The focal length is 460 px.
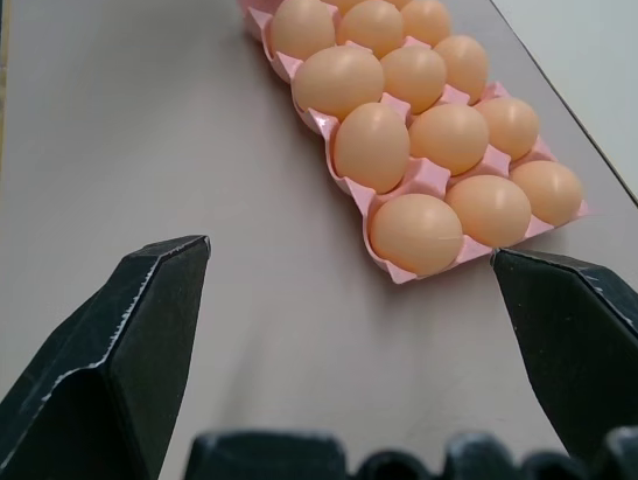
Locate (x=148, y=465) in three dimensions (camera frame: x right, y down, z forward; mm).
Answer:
(-25, 33, 67)

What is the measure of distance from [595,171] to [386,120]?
184 millimetres

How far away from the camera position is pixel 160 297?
73mm

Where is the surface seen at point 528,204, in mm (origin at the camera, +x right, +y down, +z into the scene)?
(105, -18, 229)

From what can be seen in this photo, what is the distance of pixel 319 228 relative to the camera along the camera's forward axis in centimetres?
24.1

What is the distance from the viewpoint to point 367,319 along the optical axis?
0.218 meters

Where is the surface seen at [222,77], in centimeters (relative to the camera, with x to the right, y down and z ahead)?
(-5.9, -10.0, 28.0)

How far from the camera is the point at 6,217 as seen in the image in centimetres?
20.6

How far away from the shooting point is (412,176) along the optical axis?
0.234 meters

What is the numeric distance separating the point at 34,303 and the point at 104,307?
153 mm

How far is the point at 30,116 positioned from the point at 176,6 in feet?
0.417

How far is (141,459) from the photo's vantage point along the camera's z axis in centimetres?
6.5

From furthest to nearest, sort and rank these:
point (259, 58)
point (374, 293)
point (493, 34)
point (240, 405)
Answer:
point (493, 34)
point (259, 58)
point (374, 293)
point (240, 405)

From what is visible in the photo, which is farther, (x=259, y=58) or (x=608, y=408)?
(x=259, y=58)

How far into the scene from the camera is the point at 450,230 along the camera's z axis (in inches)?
8.16

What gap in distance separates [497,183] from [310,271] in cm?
10.3

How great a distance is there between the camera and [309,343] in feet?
0.669

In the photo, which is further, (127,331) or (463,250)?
(463,250)

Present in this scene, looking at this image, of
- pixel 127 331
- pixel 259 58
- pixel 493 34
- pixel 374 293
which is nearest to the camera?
pixel 127 331

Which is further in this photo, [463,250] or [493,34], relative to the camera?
[493,34]

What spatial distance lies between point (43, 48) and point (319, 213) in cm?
18.8

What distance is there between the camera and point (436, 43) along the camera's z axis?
0.292 m

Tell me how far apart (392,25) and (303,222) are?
136mm
